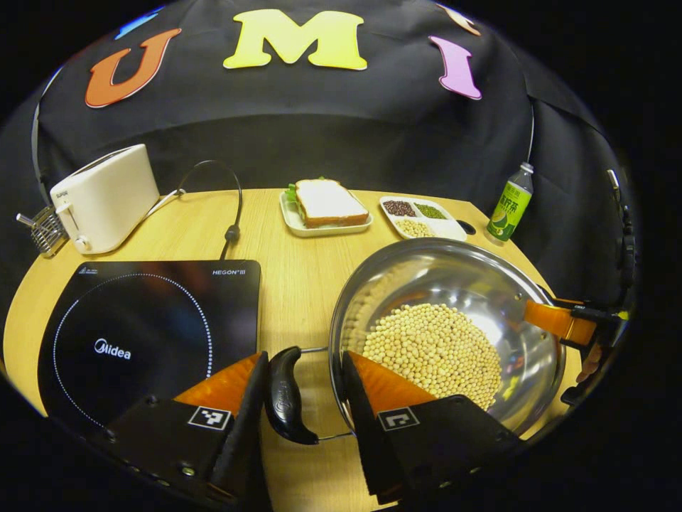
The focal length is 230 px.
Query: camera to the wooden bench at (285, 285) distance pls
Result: About 24.6cm
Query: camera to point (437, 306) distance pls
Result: About 23.0cm
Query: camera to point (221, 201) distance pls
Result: About 39.0cm
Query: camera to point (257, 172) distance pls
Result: About 49.4cm
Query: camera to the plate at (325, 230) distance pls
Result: About 32.6cm
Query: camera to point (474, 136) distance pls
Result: About 53.0cm
